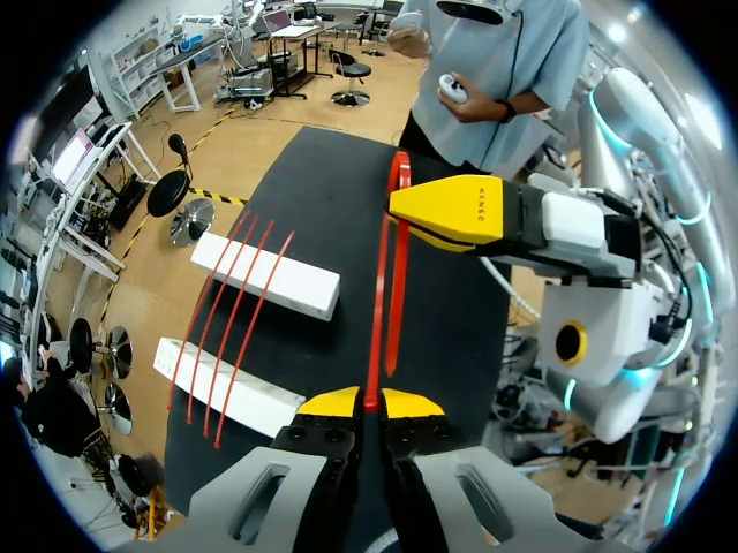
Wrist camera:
1. Looking at this photo, what's the depth of the surface at column 273, row 381, in cm?
approximately 41.5 centimeters
2. Looking at this photo, what's the depth of the surface at column 242, row 203, in cm?
approximately 137.6 centimeters
3. Looking at this photo, what's the depth of the surface at column 336, row 295, in cm?
approximately 42.0 centimeters
4. Looking at this photo, what's the depth of the surface at column 336, row 237, in cm?
approximately 52.4 centimeters
5. Looking at this photo, what's the depth of the surface at column 228, row 460, in cm?
approximately 34.1 centimeters
